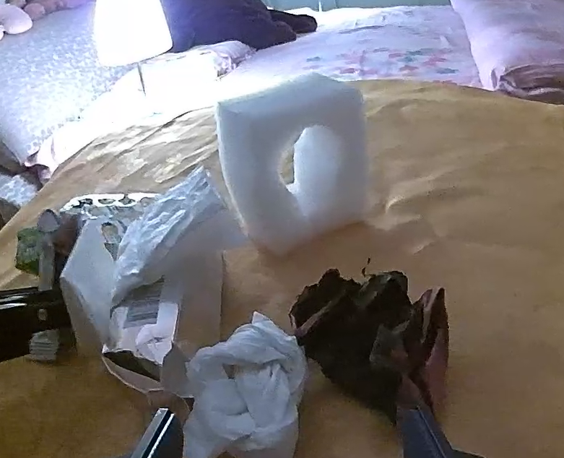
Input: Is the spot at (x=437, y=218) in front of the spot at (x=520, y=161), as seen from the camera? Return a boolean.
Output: true
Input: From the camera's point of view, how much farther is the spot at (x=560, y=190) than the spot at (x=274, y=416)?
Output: 0.108 metres
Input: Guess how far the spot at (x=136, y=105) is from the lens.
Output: 1.146 metres
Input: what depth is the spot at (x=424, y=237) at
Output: 0.222 metres
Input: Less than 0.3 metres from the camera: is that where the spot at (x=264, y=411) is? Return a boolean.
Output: true
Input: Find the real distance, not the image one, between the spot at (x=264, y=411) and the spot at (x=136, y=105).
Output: 1.158 metres
